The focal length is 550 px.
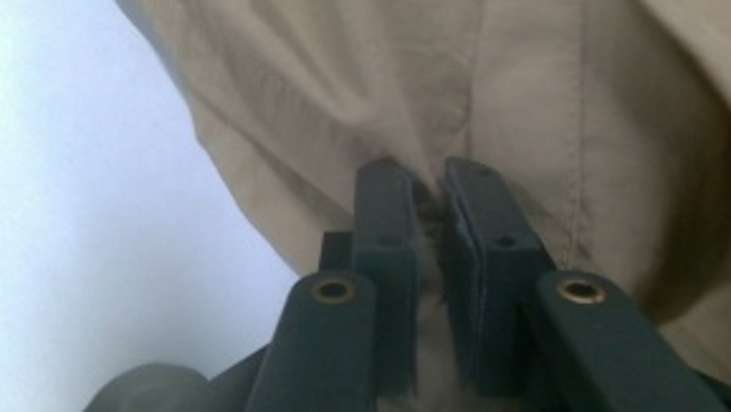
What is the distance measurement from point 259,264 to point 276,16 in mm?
66

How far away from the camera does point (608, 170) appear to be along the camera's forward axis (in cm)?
10.8

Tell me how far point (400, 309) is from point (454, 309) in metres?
0.01

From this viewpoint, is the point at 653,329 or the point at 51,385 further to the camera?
the point at 51,385

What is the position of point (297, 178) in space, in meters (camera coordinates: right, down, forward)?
(-0.015, -0.006, 0.120)

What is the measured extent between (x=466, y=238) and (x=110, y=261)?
88mm

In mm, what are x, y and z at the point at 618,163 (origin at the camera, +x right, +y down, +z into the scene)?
(51, -9, 109)

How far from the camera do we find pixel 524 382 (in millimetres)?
76

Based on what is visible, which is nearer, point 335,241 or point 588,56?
point 335,241

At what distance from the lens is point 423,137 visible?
11.6 centimetres

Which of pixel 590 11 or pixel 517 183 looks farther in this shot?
pixel 590 11

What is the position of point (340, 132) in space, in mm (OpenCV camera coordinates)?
(-5, -16, 115)

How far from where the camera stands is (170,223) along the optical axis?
133mm

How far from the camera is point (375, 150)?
0.11m

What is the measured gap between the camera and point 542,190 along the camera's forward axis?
0.350 feet

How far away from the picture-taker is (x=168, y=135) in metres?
0.14

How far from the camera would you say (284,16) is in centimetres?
14.2

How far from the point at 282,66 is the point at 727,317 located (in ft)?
0.33

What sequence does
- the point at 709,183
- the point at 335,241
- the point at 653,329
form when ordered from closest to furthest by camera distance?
the point at 653,329
the point at 335,241
the point at 709,183

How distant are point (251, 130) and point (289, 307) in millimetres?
69

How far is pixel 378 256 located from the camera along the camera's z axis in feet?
0.25

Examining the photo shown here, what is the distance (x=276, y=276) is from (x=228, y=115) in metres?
0.04

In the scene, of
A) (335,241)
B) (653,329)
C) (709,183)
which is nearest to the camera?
(653,329)
